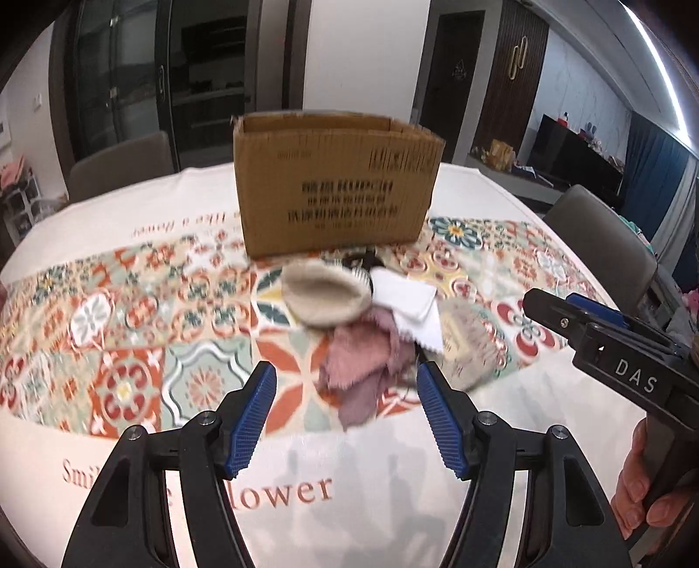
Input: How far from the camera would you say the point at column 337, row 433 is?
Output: Roughly 0.192 metres
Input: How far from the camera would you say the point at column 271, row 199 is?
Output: Roughly 0.260 metres
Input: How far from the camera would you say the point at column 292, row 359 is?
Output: Roughly 0.233 metres
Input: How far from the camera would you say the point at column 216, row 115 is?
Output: Roughly 2.337 metres
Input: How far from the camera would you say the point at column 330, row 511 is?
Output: Roughly 0.148 metres
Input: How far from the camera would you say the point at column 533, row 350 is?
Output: Roughly 0.262 metres
